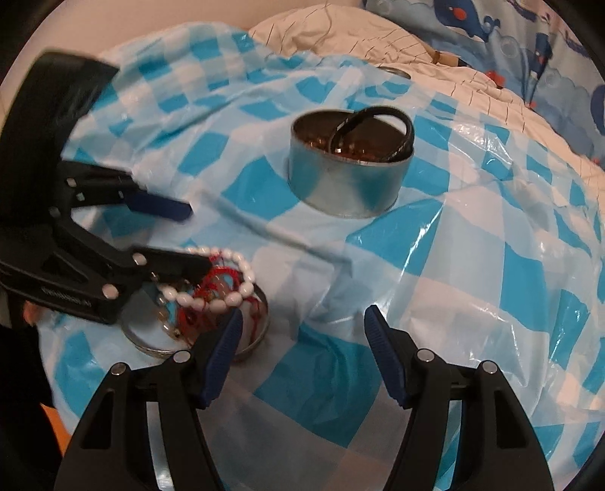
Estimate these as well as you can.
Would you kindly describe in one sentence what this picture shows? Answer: Black robot grippers are over a blue and white checked plastic sheet, with a round metal tin holding a dark ring-shaped item and some beaded jewellery in a shallow metal container.
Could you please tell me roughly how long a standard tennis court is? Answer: A standard tennis court is about 23.8 metres (78 feet) long.
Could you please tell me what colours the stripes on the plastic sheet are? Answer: It's checked, not striped: blue and white.
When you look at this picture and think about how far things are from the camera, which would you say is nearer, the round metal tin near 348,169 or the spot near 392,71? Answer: The round metal tin is nearer the lens.
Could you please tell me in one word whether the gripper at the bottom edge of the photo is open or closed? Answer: Open
